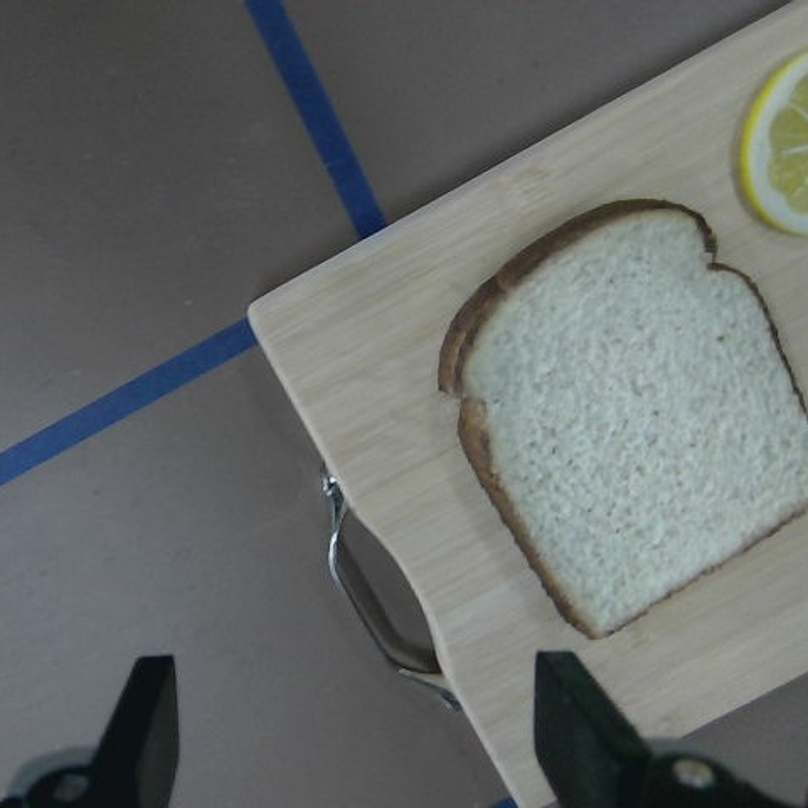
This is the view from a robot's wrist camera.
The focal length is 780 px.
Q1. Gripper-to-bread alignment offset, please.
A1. right: 10.2 cm, up: 3.4 cm

